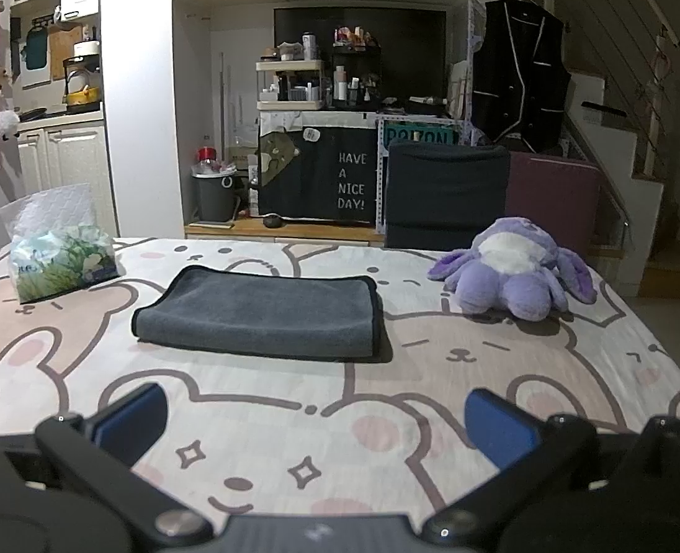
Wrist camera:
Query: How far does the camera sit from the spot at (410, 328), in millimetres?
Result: It's 568 millimetres away.
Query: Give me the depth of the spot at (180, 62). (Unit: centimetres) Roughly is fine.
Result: About 207 centimetres from the camera.
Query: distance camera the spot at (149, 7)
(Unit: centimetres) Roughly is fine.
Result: I'd say 187 centimetres.
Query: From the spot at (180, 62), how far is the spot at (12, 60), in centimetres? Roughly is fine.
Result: About 163 centimetres apart.
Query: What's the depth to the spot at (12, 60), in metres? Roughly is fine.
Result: Maybe 2.43 metres.
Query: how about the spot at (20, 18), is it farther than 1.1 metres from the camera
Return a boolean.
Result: True
